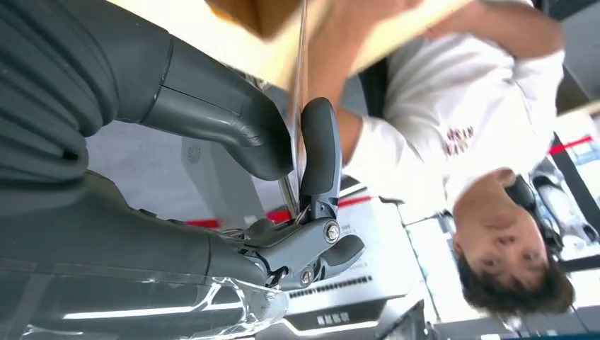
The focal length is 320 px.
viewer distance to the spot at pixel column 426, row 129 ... 0.756 meters
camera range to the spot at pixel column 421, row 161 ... 0.761 meters
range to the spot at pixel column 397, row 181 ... 0.757 meters
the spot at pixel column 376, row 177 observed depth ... 0.744 meters
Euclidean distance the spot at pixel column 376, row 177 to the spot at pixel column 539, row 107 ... 0.449 meters
